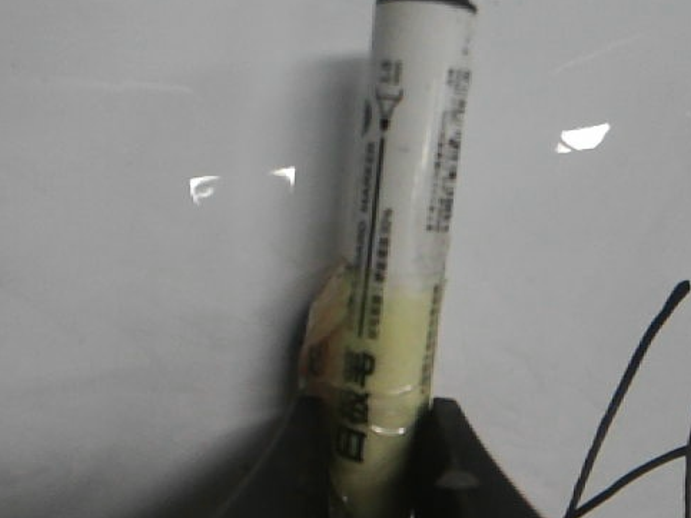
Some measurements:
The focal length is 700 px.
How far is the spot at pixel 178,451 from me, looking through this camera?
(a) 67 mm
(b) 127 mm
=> b
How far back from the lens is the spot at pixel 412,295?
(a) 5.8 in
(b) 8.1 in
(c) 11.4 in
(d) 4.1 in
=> d
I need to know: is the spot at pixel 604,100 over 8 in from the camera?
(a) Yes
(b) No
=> b
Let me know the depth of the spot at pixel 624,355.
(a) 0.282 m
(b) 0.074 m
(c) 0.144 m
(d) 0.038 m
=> c
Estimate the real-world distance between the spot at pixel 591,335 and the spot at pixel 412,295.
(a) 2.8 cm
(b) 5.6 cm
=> b
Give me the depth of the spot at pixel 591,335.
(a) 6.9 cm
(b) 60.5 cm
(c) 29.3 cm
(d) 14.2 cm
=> d
